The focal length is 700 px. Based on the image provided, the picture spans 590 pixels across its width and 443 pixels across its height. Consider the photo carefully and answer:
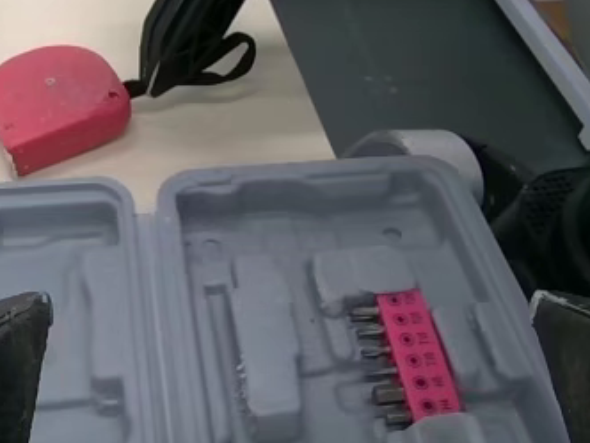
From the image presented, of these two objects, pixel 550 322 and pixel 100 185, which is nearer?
pixel 550 322

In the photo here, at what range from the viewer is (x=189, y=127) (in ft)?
0.994

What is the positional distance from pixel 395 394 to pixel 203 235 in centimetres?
8.8

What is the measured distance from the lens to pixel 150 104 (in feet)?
1.019

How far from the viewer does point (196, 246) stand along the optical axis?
0.249m

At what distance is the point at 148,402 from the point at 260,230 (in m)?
0.081

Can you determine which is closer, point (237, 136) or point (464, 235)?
point (464, 235)

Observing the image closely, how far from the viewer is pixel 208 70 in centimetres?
32.1

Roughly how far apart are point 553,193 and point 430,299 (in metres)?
0.097

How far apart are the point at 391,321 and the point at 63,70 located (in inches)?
6.83

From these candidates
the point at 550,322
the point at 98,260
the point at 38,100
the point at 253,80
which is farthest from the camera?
the point at 253,80

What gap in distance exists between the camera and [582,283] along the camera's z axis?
28.0 centimetres

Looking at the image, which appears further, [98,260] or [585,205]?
[585,205]

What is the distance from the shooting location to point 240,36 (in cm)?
31.8

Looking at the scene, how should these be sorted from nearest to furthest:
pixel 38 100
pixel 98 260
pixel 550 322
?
pixel 550 322 < pixel 98 260 < pixel 38 100

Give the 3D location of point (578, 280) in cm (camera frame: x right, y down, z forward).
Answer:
(11.0, 2.3, 28.1)

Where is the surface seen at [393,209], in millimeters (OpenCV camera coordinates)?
(38, -5, 275)

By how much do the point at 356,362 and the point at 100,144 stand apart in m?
0.142

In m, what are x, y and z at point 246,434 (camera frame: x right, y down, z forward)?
(-0.014, 0.063, 0.204)

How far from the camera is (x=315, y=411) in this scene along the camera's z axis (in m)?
0.214

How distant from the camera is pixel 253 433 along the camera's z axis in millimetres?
204

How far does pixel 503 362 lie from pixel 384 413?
0.043 metres

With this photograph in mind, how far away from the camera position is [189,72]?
303 millimetres
